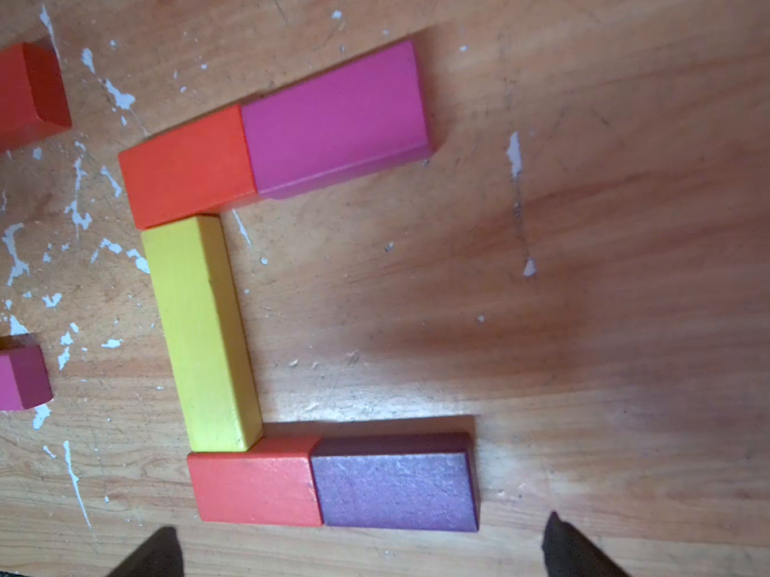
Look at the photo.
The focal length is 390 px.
What would you say the width of the long yellow block at pixel x=186, y=246 is?
[A] 3.2 centimetres [B] 1.7 centimetres
[A]
What is the depth value of the pink block at pixel x=2, y=380?
[A] 13.7 centimetres [B] 20.1 centimetres
[B]
Depth-wise, which is further back, the purple block at pixel x=335, y=129 or the long yellow block at pixel x=186, y=246?
[A] the purple block [B] the long yellow block
[B]
Depth to the red block at pixel x=5, y=105, please.
[A] 36.6 centimetres [B] 24.7 centimetres [C] 54.2 centimetres [D] 16.7 centimetres
[D]
